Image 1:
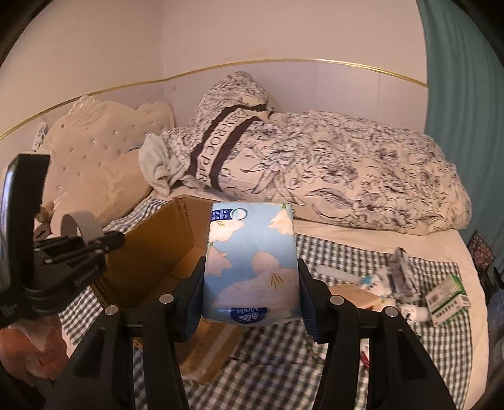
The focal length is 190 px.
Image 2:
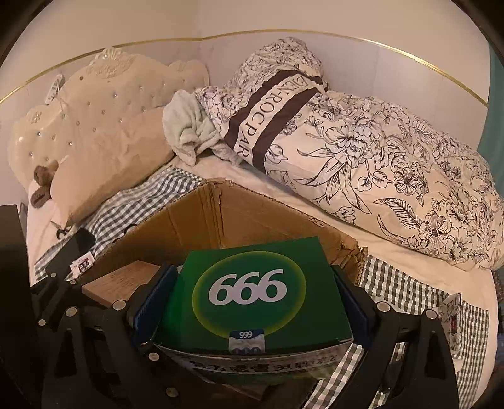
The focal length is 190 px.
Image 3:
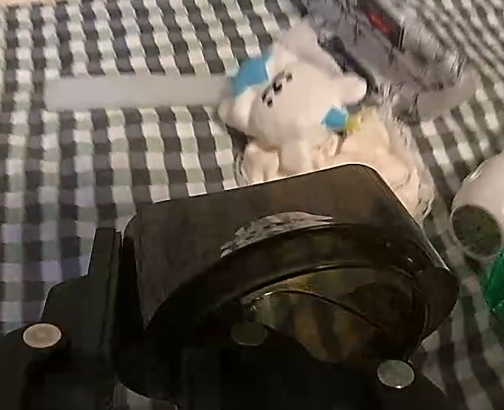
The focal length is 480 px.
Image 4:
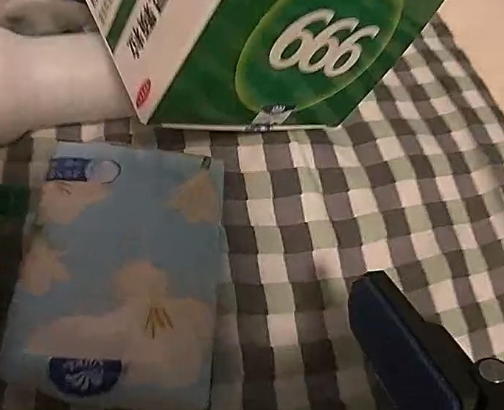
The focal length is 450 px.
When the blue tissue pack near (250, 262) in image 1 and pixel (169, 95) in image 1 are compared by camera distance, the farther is pixel (169, 95) in image 1.
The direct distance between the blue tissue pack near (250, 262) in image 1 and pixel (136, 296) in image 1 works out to 35.7 cm.
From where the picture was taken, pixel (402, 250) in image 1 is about 32.1 cm away.
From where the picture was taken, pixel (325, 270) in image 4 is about 15.1 cm away.
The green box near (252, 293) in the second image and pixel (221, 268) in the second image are 2.7 cm apart.
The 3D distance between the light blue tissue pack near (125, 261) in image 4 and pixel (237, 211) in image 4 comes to 5.0 cm.
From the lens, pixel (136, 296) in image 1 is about 32.2 cm away.
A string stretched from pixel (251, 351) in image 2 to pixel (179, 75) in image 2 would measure 159.2 cm.
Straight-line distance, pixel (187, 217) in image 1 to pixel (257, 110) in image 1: 57.5 cm.
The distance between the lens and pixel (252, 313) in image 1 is 8.5 cm.
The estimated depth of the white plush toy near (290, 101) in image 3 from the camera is 22.3 cm.
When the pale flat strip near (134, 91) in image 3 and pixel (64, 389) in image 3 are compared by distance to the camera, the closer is pixel (64, 389) in image 3.
